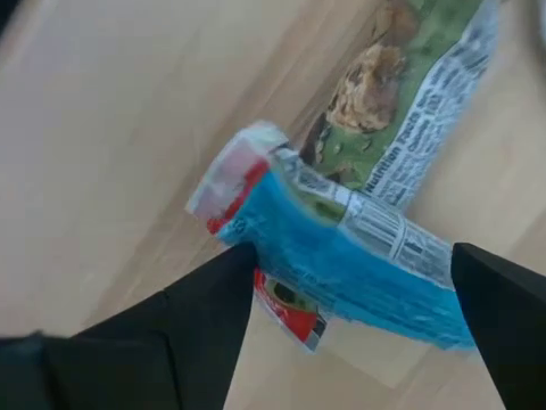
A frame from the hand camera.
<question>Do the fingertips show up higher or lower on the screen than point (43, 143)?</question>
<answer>lower</answer>
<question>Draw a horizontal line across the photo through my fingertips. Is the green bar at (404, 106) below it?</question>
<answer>no</answer>
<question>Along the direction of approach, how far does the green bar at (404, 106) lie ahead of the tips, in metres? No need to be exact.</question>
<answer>0.02 m</answer>
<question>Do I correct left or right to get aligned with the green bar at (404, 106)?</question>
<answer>right</answer>
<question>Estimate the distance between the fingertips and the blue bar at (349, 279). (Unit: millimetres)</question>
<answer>9 mm</answer>
